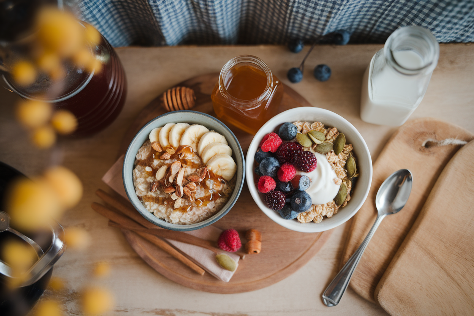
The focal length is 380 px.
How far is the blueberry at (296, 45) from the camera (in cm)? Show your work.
Endpoints: (288, 45), (303, 45)
Real size ≈ 2.0 cm
Apparent size = 303 - 288 = 15 px
Depth = focal length * real size / apparent size = 380 * 2.0 / 15 = 50.7 cm
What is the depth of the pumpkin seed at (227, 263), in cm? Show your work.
Endpoints: (217, 254), (235, 269)
Real size ≈ 2.8 cm
Apparent size = sqrt((235 - 217)^2 + (269 - 254)^2) = 23 px
Depth = focal length * real size / apparent size = 380 * 2.8 / 23 = 46.3 cm
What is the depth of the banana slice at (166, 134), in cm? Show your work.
Endpoints: (170, 122), (163, 147)
Real size ≈ 3.0 cm
Apparent size = sqrt((170 - 163)^2 + (147 - 122)^2) = 26 px
Depth = focal length * real size / apparent size = 380 * 3.0 / 26 = 43.8 cm
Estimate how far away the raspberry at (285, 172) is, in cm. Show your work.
Endpoints: (286, 162), (286, 182)
Real size ≈ 2.1 cm
Apparent size = 182 - 162 = 20 px
Depth = focal length * real size / apparent size = 380 * 2.1 / 20 = 39.9 cm
